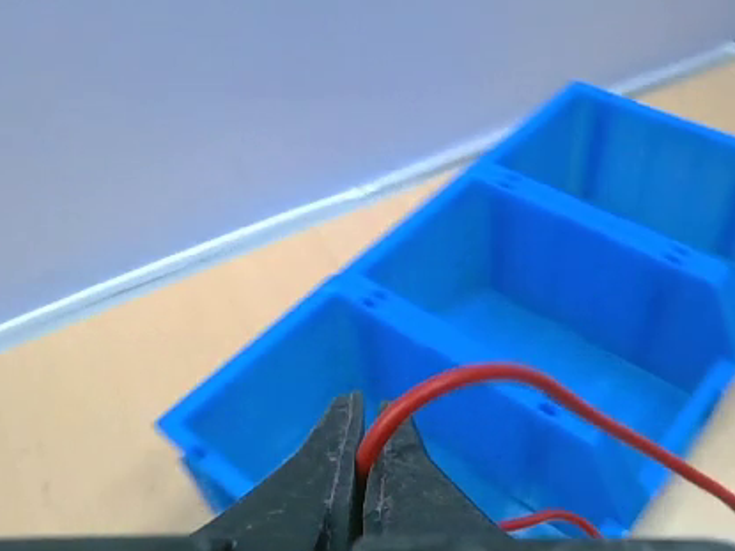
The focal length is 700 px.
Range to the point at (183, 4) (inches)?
21.3 in
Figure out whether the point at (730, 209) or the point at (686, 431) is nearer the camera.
the point at (686, 431)
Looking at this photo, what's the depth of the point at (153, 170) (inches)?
24.0 in
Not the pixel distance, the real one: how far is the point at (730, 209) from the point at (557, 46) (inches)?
10.7 in
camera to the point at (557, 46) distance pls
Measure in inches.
28.9 in
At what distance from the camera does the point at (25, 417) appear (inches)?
21.8 in
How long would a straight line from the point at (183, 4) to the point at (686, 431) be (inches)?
18.4 in
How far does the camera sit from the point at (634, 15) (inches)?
29.8 in
